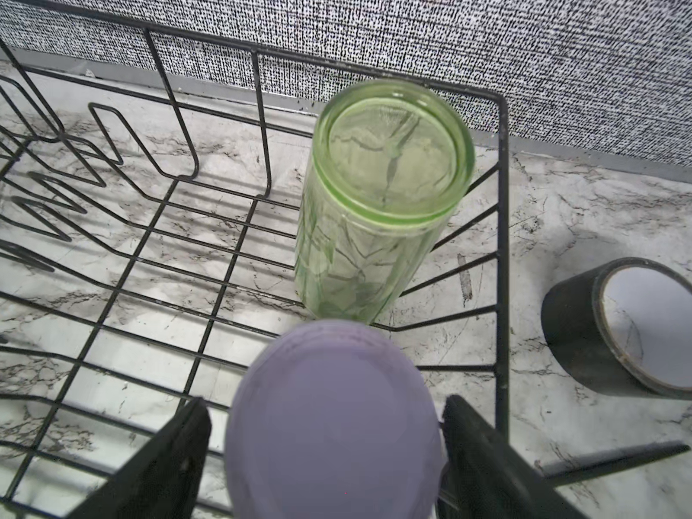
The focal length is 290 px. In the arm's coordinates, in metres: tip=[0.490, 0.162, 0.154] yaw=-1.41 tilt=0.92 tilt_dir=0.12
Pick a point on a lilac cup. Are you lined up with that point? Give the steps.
Lilac cup: at (331, 449)
Spot straight below the gripper: (328, 417)
Gap right in the image ~ 0.000 m
Gap up in the image ~ -0.006 m
Image right, in the arm's axes = (cos(yaw), sin(yaw)) = (cos(-1.41), sin(-1.41)) = (0.160, -0.987)
Image up, in the arm's axes = (-sin(yaw), cos(yaw)) = (0.987, 0.160)
Move = gap right * image right + gap up * image up = 0.000 * (0.160, -0.987) + (-0.006) * (0.987, 0.160) = (-0.006, -0.001) m
New position = tip + move = (0.490, 0.162) + (-0.006, -0.001) = (0.484, 0.161) m
Distance to move = sqrt((-0.006)**2 + (-0.001)**2) = 0.006 m
Lined up (within 0.02 m)? 0.006 < 0.02, so yes
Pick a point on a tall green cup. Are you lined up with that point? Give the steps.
Tall green cup: at (375, 202)
Spot straight below the gripper: (328, 417)
Gap right in the image ~ 0.014 m
Gap up in the image ~ 0.060 m
Image right, in the arm's axes = (cos(yaw), sin(yaw)) = (cos(-1.41), sin(-1.41)) = (0.160, -0.987)
Image up, in the arm's axes = (-sin(yaw), cos(yaw)) = (0.987, 0.160)
Move = gap right * image right + gap up * image up = 0.014 * (0.160, -0.987) + 0.060 * (0.987, 0.160) = (0.061, -0.004) m
New position = tip + move = (0.490, 0.162) + (0.061, -0.004) = (0.551, 0.158) m
Distance to move = sqrt(0.061**2 + (-0.004)**2) = 0.061 m
Lined up (within 0.02 m)? 0.061 >= 0.02, so no
